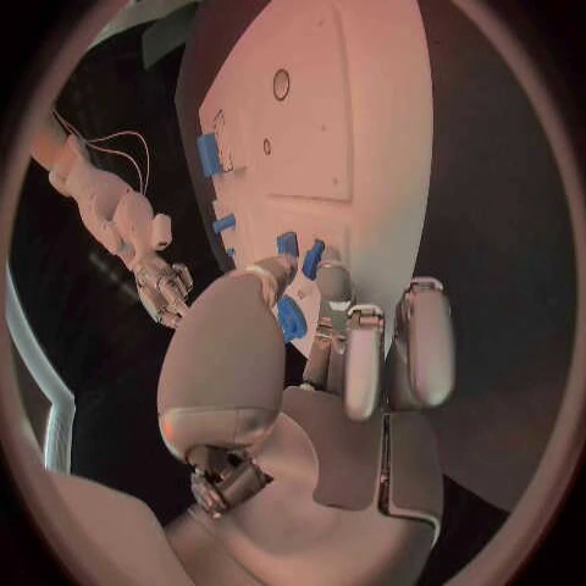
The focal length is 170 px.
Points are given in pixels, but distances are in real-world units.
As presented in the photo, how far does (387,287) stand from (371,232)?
3.7 cm

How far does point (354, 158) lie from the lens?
91 millimetres

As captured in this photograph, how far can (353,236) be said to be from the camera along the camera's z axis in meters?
0.121

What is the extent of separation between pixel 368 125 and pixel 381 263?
78mm

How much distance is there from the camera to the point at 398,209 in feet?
0.281

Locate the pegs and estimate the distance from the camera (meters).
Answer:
(311, 263), 0.136 meters

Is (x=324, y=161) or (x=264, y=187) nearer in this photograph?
(x=324, y=161)

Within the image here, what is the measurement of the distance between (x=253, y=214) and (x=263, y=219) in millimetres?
26

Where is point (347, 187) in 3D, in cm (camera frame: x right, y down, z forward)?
(3.7, -5.9, 10.2)

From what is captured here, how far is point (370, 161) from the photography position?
0.085m

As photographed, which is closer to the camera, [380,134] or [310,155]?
[380,134]

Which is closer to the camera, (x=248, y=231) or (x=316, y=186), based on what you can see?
(x=316, y=186)

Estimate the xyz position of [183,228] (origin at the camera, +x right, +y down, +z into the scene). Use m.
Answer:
(-0.477, -0.219, 0.589)

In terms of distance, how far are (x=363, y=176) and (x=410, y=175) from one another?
32 millimetres

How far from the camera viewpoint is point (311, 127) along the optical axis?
9.6 cm

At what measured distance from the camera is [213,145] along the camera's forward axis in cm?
22.0

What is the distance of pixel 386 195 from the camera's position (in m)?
0.088

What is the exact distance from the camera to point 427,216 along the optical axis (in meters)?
0.073
